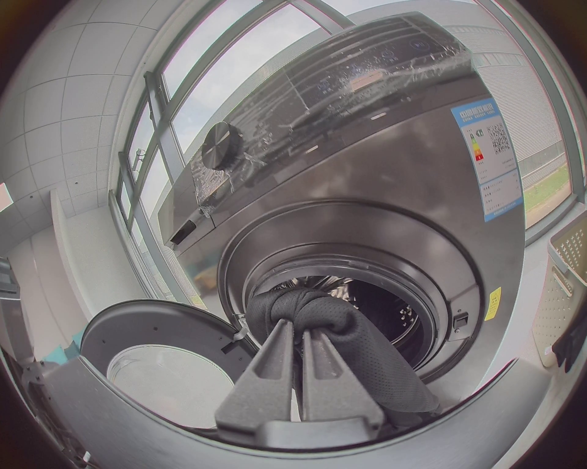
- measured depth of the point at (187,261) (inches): 11.8
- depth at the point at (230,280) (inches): 10.4
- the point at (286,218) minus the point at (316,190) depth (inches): 1.1
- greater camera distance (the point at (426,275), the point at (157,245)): point at (157,245)
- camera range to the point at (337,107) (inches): 4.3
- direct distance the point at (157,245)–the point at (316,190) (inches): 105.7
